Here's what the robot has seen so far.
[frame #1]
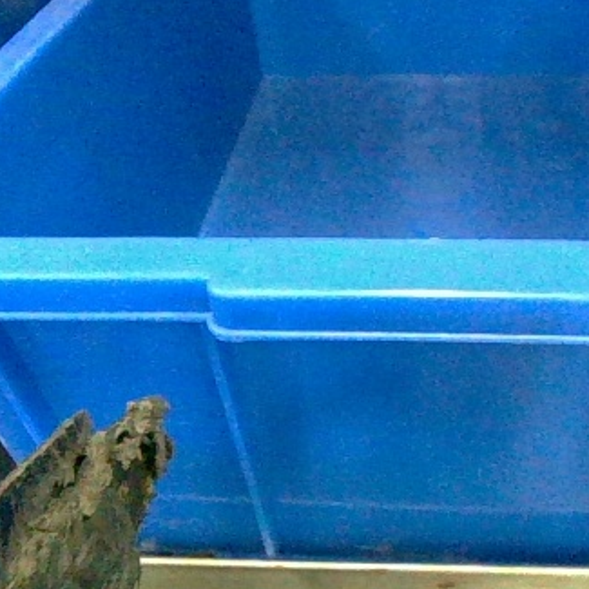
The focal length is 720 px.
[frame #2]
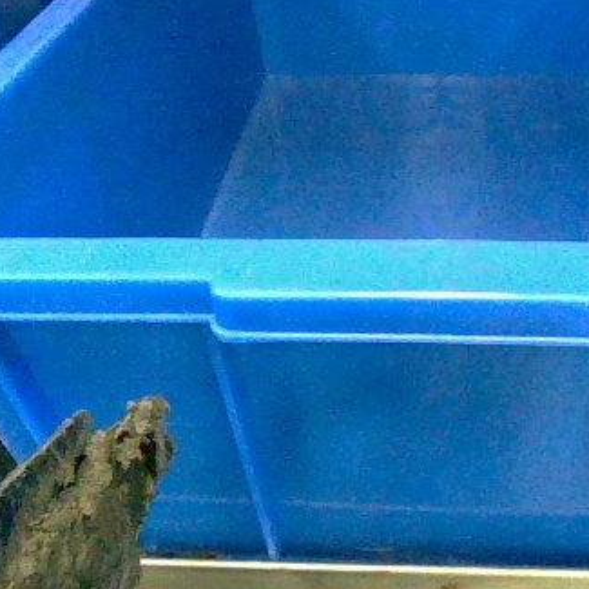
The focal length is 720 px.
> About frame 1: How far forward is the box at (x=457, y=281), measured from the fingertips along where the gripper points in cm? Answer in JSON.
{"value_cm": 6.6}
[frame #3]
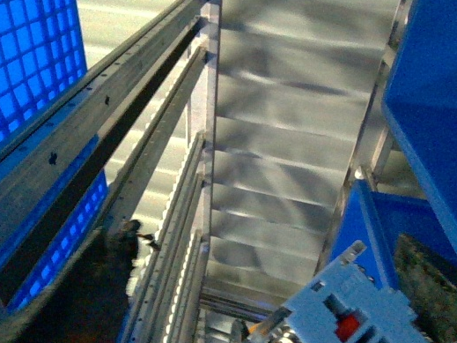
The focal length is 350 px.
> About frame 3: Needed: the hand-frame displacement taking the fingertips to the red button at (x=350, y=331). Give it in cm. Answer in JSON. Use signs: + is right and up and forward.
{"right_cm": 1.9, "up_cm": -0.3, "forward_cm": -2.6}
